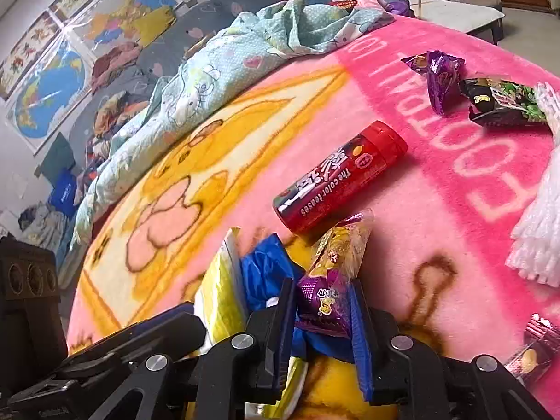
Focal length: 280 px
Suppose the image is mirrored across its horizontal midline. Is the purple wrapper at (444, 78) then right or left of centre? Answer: Right
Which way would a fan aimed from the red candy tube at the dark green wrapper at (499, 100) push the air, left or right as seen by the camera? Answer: Right
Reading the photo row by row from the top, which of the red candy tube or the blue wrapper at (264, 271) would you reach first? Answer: The red candy tube
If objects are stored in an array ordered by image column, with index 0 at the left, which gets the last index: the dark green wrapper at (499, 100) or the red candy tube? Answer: The dark green wrapper
